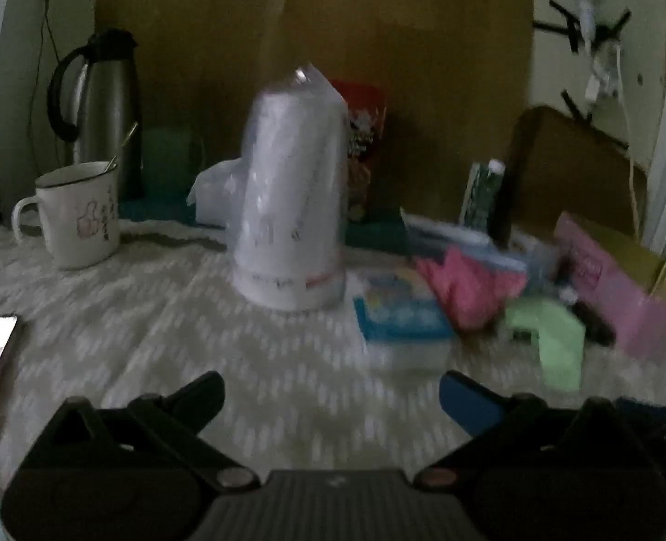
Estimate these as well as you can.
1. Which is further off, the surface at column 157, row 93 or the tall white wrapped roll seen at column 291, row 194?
The surface at column 157, row 93.
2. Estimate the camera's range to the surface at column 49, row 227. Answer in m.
0.204 m.
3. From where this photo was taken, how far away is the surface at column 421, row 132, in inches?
19.3 in.
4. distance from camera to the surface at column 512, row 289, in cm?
23.1 cm.
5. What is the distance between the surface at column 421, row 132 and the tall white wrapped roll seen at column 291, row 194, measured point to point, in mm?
375 mm.
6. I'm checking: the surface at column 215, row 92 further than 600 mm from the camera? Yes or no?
No.
